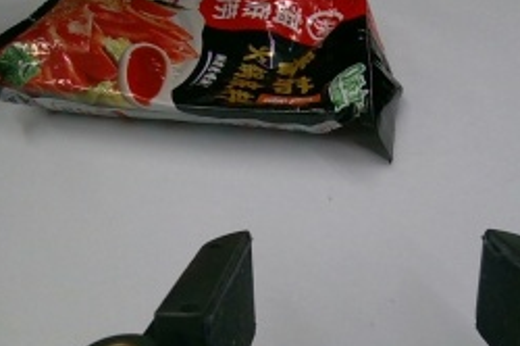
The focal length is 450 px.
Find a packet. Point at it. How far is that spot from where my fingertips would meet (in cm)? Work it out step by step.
Where the fingertips would meet: pixel (363, 257), depth ≈ 11.2 cm
Packet: pixel (190, 61), depth ≈ 24.7 cm
Ahead = object depth - fingertip depth = 24.7 - 11.2 = 13.5 cm
Right of the fingertips ≈ -8.4 cm
Down from the fingertips ≈ -9.9 cm
Total distance = sqrt(ahead^2 + right^2 + down^2) = sqrt(13.5^2 + (-8.4)^2 + (-9.9)^2) = 18.7 cm
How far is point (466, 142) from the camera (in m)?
0.243
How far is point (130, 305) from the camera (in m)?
0.167
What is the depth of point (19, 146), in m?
0.228
